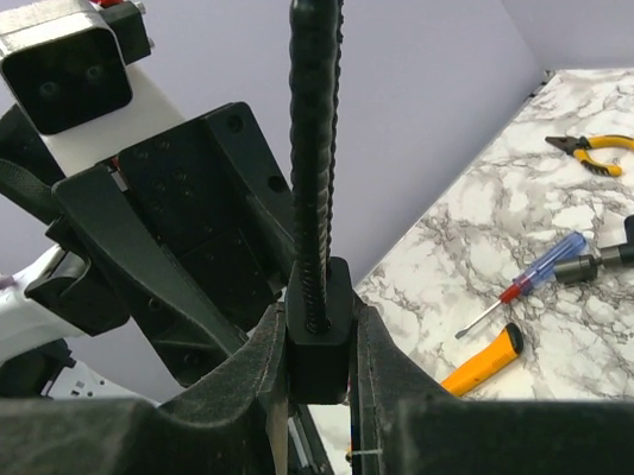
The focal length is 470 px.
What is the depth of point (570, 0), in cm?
69.0
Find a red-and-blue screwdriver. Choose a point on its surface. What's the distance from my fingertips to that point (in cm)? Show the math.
Where the fingertips would meet: pixel (331, 316), depth ~ 14.9 cm
Red-and-blue screwdriver: pixel (572, 245), depth ~ 54.8 cm
Forward = object depth - fingertip depth = 54.8 - 14.9 = 39.9 cm
Right of the fingertips ~ 26.9 cm
Down from the fingertips ~ -3.1 cm
Straight-line distance = sqrt(forward**2 + right**2 + down**2) = sqrt(39.9**2 + 26.9**2 + (-3.1)**2) = 48.2 cm
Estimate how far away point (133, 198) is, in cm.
19.2
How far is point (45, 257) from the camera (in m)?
0.346
